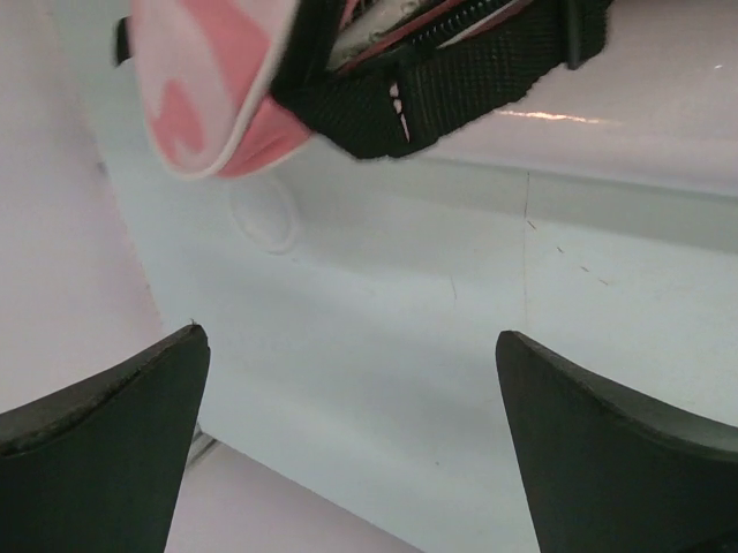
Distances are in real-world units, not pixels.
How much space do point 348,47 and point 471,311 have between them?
0.670 feet

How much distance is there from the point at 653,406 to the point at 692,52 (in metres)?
0.165

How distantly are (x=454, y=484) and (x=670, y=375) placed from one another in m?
0.206

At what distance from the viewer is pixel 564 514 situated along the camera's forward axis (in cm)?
10.0

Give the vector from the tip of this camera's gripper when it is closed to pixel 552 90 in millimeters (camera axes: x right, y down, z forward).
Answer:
(88, -101, 73)

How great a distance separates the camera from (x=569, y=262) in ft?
0.847

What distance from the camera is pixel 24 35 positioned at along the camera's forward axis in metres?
0.399

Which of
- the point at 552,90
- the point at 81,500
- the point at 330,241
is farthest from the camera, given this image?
the point at 330,241

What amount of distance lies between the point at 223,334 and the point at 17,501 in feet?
1.407

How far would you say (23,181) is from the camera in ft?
1.385

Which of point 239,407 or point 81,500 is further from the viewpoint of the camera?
point 239,407

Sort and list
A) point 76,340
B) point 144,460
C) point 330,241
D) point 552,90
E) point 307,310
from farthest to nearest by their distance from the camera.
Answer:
point 76,340 → point 307,310 → point 330,241 → point 552,90 → point 144,460

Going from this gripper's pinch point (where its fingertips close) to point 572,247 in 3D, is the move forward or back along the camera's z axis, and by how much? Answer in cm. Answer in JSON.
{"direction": "forward", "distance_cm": 10.4}

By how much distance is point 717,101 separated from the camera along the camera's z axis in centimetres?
19.3

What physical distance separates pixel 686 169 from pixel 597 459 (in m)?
0.172

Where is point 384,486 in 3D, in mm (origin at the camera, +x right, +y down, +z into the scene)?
(14, 197, 463)

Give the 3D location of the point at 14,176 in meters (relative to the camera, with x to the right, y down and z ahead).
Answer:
(-0.305, -0.086, 0.416)

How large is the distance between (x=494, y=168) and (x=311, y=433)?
0.333m

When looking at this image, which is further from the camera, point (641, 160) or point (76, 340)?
point (76, 340)

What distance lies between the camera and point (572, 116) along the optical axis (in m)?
0.223

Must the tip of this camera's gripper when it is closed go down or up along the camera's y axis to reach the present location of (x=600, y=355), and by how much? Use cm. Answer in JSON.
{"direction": "down", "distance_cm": 2.5}

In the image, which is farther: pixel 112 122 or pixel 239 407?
pixel 239 407

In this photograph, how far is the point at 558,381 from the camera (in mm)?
103

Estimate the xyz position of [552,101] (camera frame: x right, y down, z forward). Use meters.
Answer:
(0.083, -0.079, 0.225)

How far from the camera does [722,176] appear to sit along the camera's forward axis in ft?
0.670

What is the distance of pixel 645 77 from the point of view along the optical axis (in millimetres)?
202

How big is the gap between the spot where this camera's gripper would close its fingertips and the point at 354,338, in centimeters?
23.3
